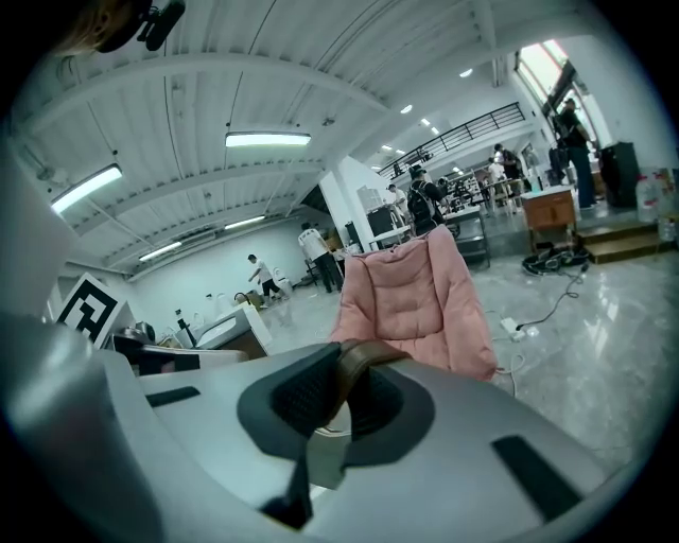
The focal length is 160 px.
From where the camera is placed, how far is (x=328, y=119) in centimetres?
160.0

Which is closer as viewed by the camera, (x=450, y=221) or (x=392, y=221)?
(x=450, y=221)

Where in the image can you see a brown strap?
[358, 360]

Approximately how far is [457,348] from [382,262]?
1.874ft

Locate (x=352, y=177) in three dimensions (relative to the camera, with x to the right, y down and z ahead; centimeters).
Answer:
(28.0, -209.2, 340.4)

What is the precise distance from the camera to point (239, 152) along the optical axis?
6.136 ft

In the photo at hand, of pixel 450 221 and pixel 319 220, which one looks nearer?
pixel 450 221

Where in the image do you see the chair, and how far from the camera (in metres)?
(415, 303), 0.767 metres

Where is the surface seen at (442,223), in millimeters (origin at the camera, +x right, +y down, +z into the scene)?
(1257, -553, 1738)

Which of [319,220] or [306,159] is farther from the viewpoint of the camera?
[319,220]

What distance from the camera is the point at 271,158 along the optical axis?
2421 mm

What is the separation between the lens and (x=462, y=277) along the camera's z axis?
558 millimetres

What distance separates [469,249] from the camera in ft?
6.54

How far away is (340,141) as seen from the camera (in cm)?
266.2

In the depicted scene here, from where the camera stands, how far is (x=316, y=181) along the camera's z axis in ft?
12.16

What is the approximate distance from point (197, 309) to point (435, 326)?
5814mm

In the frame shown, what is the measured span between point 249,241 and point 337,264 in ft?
10.38

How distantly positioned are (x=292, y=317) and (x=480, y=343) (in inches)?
116.66

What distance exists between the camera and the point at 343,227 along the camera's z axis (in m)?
3.99
